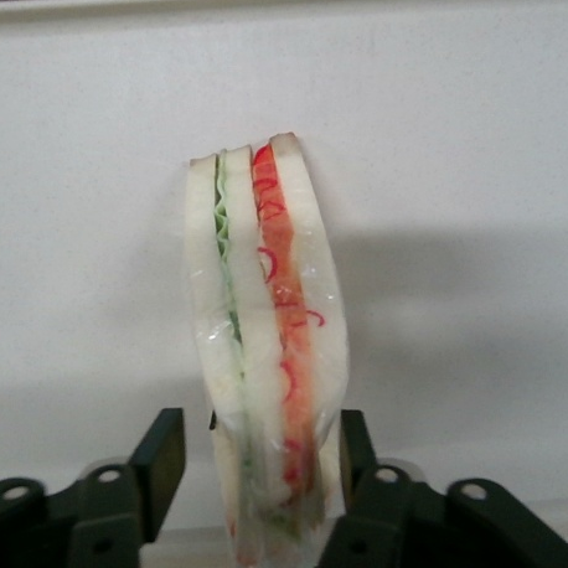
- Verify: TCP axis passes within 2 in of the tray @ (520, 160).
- no
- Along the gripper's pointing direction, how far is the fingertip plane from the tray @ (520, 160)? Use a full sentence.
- Along the gripper's pointing direction, the tray @ (520, 160) lies ahead of the fingertips by 6.2 cm.
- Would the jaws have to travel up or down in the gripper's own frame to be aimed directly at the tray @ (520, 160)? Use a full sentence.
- In the gripper's own frame, the vertical direction toward the tray @ (520, 160) is up.
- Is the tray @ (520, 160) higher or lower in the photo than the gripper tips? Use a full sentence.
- In the photo, the tray @ (520, 160) appears higher than the gripper tips.
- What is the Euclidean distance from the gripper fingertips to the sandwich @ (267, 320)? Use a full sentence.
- The distance from the fingertips to the sandwich @ (267, 320) is 4.3 cm.
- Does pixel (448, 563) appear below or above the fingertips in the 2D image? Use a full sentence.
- Pixel (448, 563) appears below the fingertips in the 2D image.
